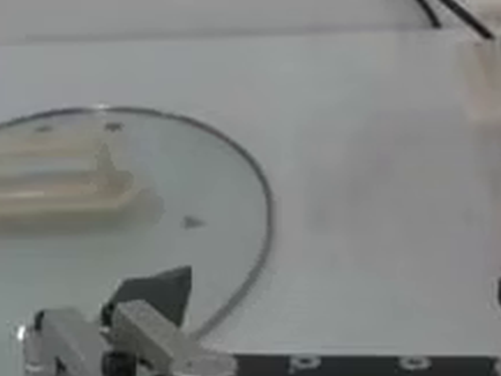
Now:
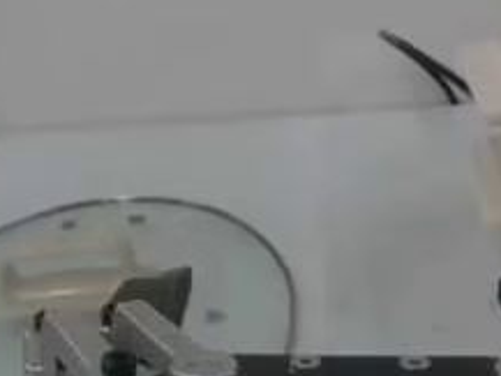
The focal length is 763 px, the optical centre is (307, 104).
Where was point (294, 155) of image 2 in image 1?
[273, 72]
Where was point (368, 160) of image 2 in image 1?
[348, 78]
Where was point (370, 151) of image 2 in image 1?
[350, 70]
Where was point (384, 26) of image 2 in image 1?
out of view
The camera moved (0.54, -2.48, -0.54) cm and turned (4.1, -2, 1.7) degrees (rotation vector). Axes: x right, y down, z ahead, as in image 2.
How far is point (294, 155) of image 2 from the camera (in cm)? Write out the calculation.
Same point in image 1: (273, 72)
Lens distortion: small
With the camera's turn undone = (273, 72) rotated by (-4.1, 2, -1.7) degrees = (300, 127)
Shift in y = 127 - 155 = -28 px
Pixels from centre = 127 - 104 = 23 px
Depth = (focal length · move down - pixels from centre · move ahead) / shift = (763 · (-2.48) - 23 · (-0.54)) / (-28) = (-1892.24 - (-12.42)) / (-28) = -1879.82 / (-28) = 67.1 cm
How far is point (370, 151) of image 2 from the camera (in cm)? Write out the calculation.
Same point in image 1: (350, 70)
Lens distortion: small
With the camera's turn undone = (350, 70) rotated by (-4.1, 2, -1.7) degrees = (377, 123)
Shift in y = 123 - 151 = -28 px
Pixels from centre = 123 - 104 = 19 px
Depth = (focal length · move down - pixels from centre · move ahead) / shift = (763 · (-2.48) - 19 · (-0.54)) / (-28) = (-1892.24 - (-10.26)) / (-28) = -1881.98 / (-28) = 67.2 cm
